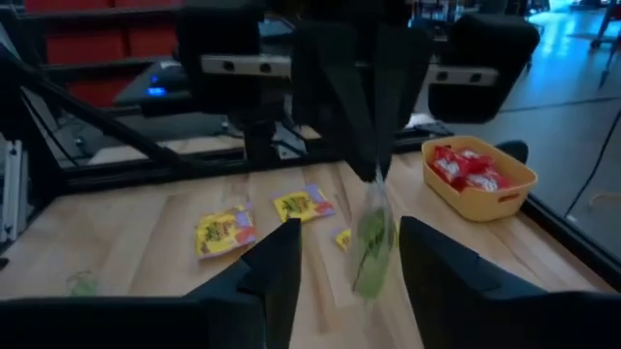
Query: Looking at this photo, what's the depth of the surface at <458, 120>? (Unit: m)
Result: 0.200 meters
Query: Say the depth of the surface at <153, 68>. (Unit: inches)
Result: 40.3 inches
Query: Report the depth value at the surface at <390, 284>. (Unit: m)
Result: 0.352 meters
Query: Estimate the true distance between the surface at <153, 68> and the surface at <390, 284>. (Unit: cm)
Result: 102.1 centimeters
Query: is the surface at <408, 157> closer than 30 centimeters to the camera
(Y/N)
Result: N
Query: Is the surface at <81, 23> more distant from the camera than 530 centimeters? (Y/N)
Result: N
